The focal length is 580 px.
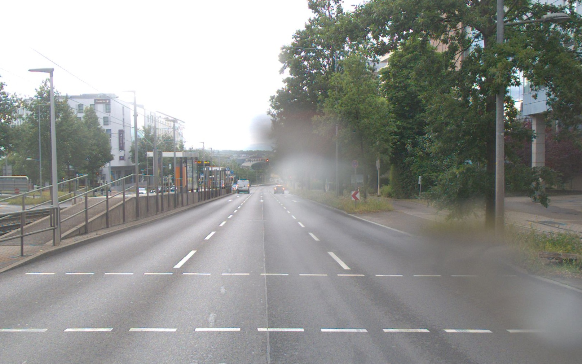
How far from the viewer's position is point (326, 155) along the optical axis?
155 feet

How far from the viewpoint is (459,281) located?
983 centimetres

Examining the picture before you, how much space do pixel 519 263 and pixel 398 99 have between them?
40.4m

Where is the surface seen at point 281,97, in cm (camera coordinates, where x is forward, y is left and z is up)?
(4408, 70, 605)

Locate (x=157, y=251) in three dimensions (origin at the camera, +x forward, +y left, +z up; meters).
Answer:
(13.67, 3.17, -1.58)

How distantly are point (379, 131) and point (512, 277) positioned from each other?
27.1 metres

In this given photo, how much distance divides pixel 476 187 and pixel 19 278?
36.8 ft

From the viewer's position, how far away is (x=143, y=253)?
1334 centimetres

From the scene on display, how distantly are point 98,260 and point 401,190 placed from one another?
139ft

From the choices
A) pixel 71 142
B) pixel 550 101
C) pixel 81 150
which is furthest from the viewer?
pixel 81 150

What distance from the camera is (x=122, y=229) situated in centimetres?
1924

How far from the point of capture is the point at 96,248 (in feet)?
47.0

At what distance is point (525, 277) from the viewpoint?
10281mm

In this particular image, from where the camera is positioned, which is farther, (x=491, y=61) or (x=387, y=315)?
(x=491, y=61)

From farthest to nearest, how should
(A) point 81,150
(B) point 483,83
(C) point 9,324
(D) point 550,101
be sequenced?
(A) point 81,150
(B) point 483,83
(D) point 550,101
(C) point 9,324

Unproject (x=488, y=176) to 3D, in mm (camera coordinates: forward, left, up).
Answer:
(16359, -5486, 134)

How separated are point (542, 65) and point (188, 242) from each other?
991 centimetres

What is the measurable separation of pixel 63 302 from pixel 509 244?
31.6 feet

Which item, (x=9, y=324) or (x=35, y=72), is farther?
(x=35, y=72)

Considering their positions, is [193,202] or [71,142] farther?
[71,142]

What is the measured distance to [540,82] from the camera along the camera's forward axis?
16129 mm

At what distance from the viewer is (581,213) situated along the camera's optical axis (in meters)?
34.3

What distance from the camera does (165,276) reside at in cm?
1001
